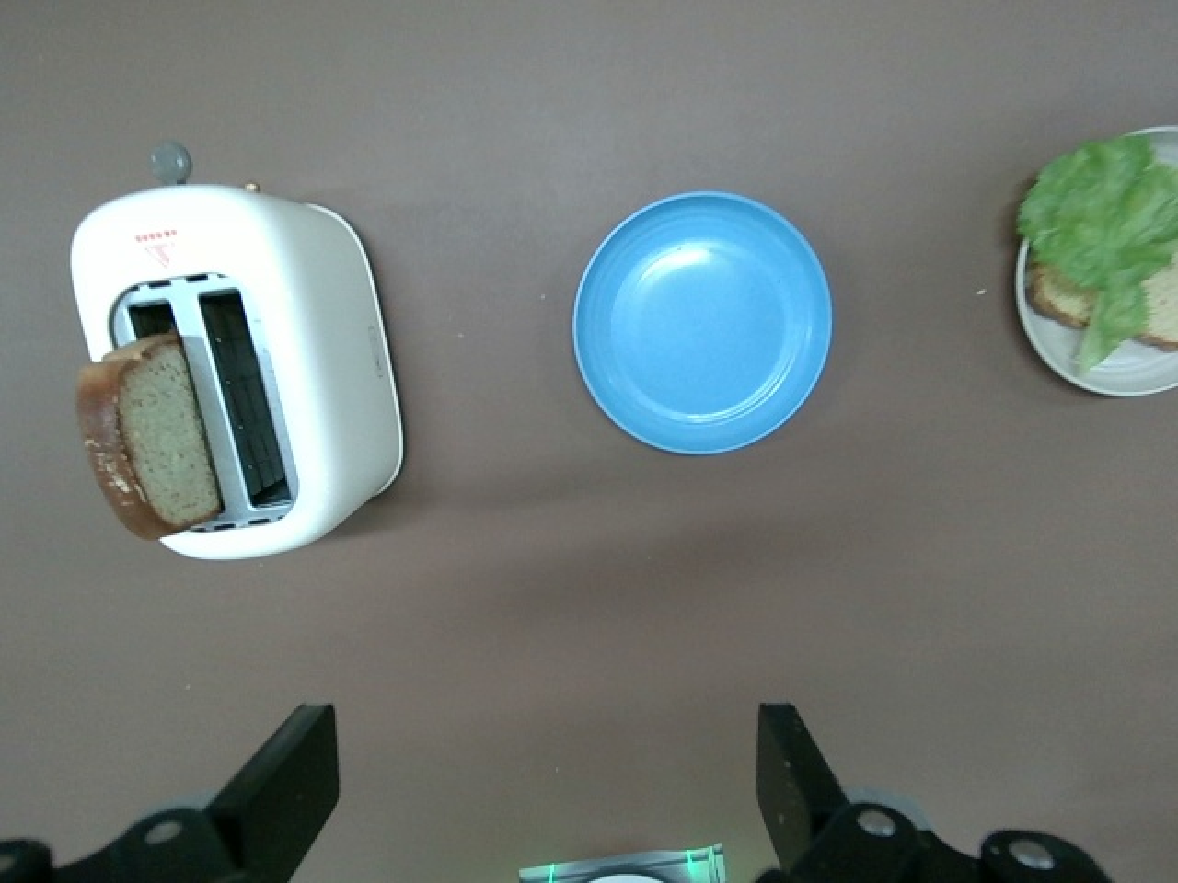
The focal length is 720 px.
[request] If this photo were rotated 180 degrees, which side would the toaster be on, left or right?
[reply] right
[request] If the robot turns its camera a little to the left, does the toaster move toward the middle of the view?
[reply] yes
